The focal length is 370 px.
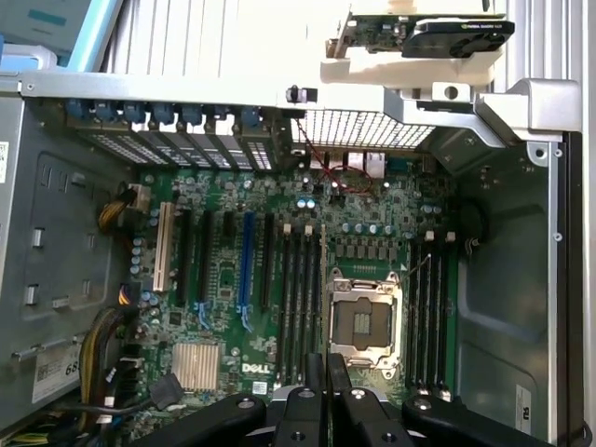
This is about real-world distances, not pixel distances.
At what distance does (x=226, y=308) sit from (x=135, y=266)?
9.9 cm

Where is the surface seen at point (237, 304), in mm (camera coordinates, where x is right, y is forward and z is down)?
(-58, 354, 75)

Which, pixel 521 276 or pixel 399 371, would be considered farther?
pixel 399 371

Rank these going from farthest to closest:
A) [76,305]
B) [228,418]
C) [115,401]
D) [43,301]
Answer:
[115,401]
[76,305]
[43,301]
[228,418]

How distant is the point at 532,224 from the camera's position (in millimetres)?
243

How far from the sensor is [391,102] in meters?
0.226

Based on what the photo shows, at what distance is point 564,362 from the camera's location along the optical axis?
0.677 ft

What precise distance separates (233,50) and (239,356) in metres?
0.326

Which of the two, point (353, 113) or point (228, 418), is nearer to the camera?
point (228, 418)

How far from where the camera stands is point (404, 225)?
1.200ft

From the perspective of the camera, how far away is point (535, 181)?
238mm

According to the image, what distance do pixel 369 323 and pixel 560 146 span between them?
0.710ft

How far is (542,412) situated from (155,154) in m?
0.345

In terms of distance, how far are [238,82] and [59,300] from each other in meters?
0.208

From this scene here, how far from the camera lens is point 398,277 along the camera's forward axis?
360mm

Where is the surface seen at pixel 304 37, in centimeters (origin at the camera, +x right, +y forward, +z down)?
(0.9, 40.6, -21.2)

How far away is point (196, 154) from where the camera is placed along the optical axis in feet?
1.062

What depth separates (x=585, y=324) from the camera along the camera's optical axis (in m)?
0.207

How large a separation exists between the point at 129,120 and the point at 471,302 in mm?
326

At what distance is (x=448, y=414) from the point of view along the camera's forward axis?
9.5cm

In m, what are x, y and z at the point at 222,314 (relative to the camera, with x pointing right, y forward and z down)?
(-0.074, 0.360, 0.085)

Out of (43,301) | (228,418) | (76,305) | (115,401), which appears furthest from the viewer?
(115,401)

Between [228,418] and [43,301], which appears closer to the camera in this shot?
[228,418]
